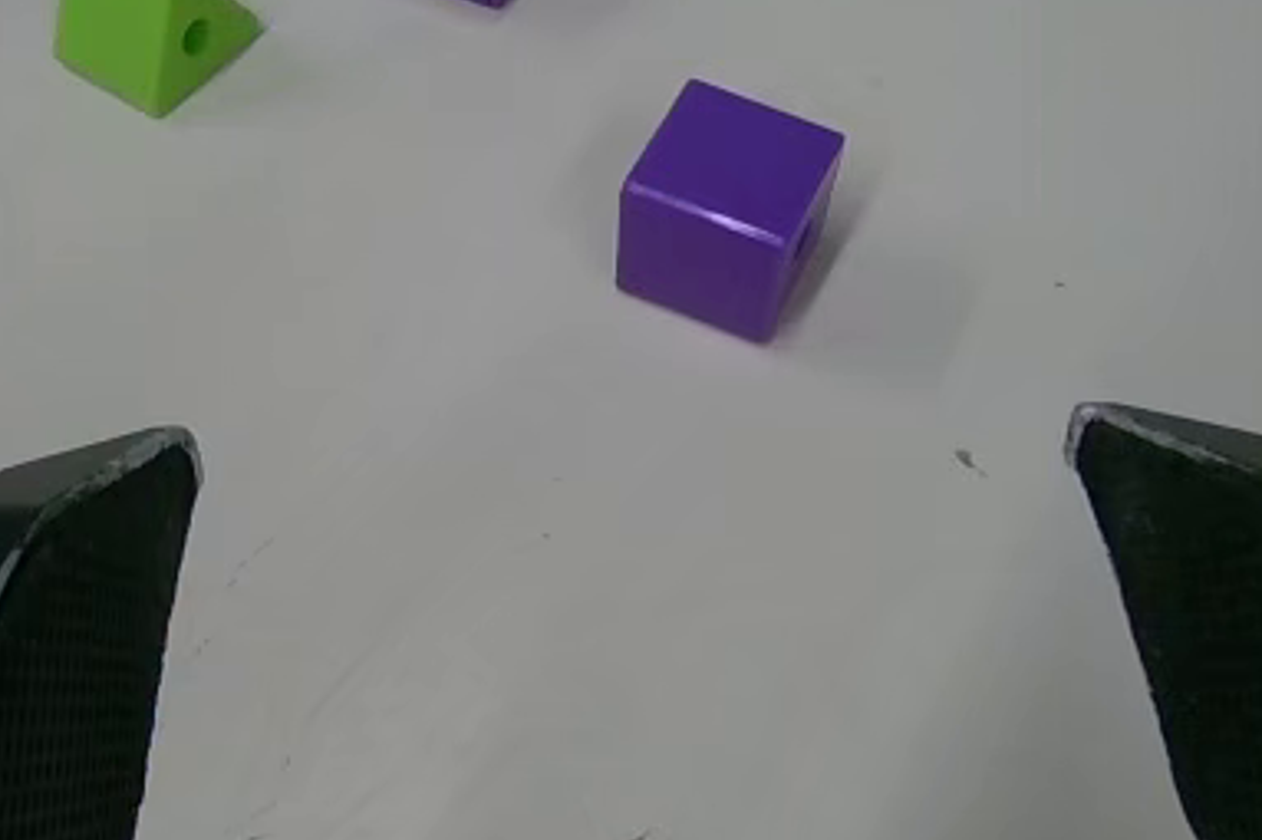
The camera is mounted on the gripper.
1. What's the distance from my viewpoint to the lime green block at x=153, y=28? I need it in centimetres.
24.9 cm.
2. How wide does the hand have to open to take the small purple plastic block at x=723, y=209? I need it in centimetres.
3.1 cm.
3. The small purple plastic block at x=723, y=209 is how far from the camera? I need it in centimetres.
20.4 cm.
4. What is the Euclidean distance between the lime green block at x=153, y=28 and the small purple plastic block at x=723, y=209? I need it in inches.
4.7 in.
